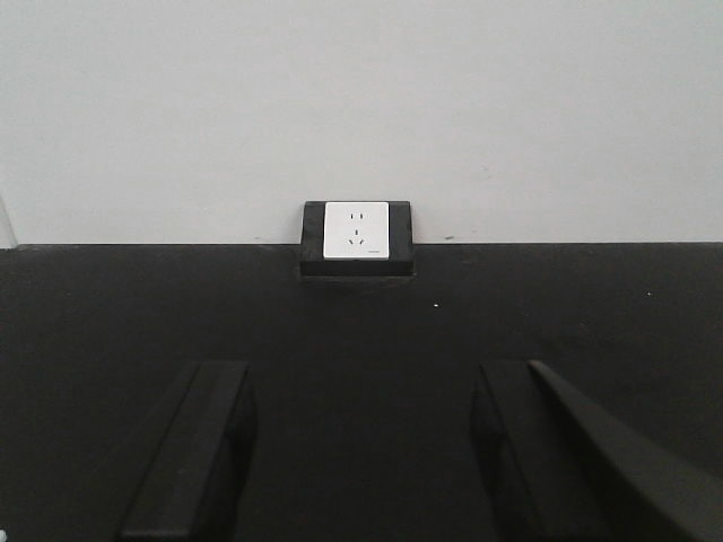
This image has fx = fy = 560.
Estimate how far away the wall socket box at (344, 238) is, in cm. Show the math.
Actual size ≈ 14.4 cm
Edges: (302, 238), (411, 238)
Size in pixels = 411 − 302 = 109 px
Depth = focal length × actual size / size in pixels = 560 × 14.4 / 109 = 74.0 cm
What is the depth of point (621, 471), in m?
0.077
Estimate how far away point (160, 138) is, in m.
0.734
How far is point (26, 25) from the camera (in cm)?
66.7
